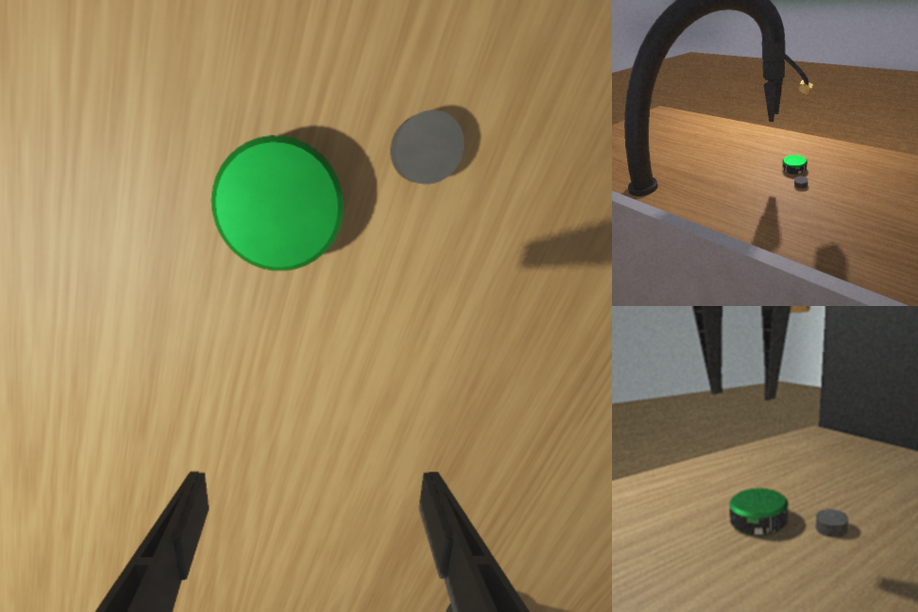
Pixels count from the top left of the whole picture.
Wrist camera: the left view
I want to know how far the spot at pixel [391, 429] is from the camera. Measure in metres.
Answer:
0.344 metres
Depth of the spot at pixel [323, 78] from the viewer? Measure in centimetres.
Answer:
24.8 centimetres
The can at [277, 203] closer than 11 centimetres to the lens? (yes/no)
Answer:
no
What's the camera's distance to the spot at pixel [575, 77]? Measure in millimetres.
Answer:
243 millimetres
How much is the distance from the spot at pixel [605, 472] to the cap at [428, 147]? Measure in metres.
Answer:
0.357 metres
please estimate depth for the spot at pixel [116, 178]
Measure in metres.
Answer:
0.273 metres
